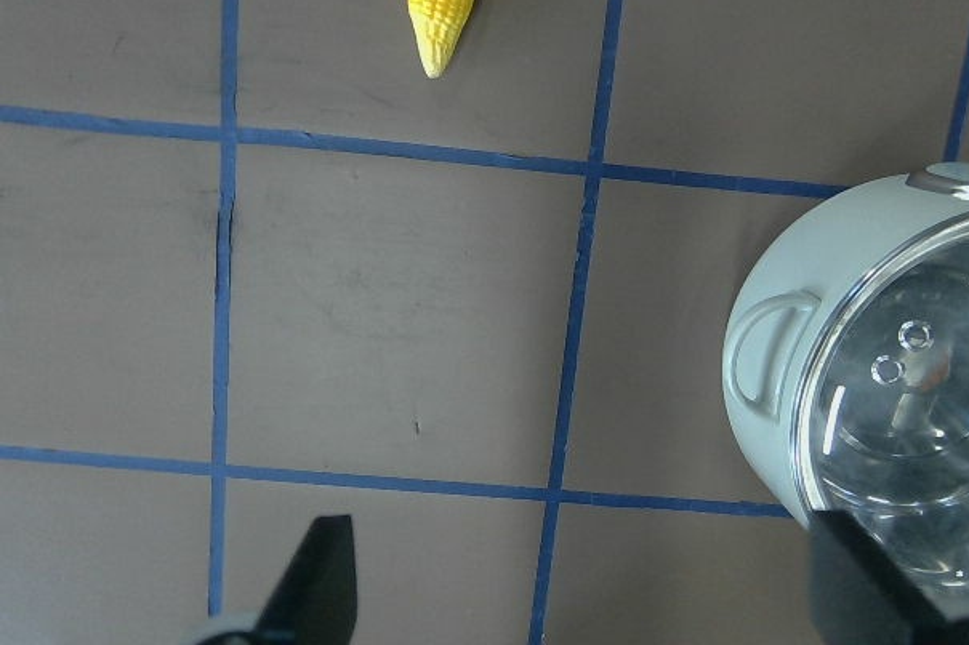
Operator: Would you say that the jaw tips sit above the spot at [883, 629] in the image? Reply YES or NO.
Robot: YES
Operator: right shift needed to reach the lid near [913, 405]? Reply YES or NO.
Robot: YES
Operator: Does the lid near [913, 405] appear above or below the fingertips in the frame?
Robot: above
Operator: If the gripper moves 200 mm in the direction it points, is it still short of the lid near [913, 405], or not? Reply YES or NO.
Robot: YES
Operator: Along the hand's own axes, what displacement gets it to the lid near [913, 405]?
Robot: 246 mm right, 69 mm down, 316 mm forward
